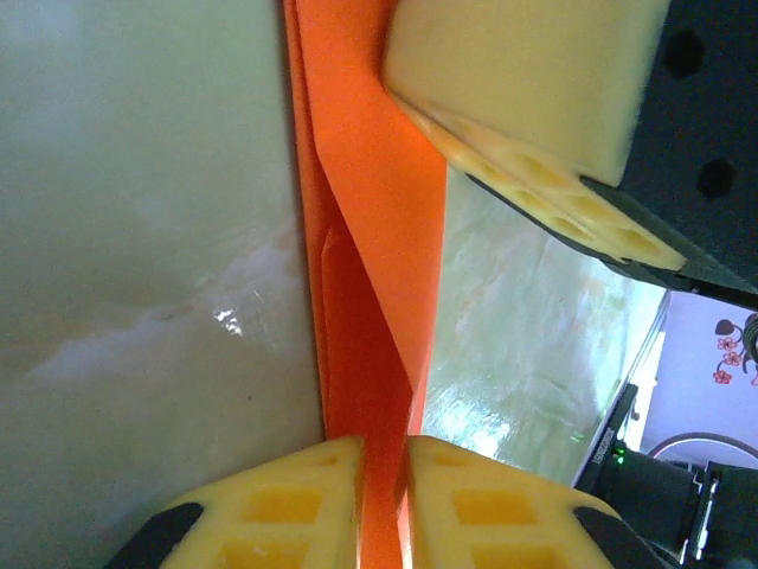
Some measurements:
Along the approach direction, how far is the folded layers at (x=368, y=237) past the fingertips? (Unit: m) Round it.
0.01 m
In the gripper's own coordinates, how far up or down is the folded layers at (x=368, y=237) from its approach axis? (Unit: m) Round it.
up by 0.04 m
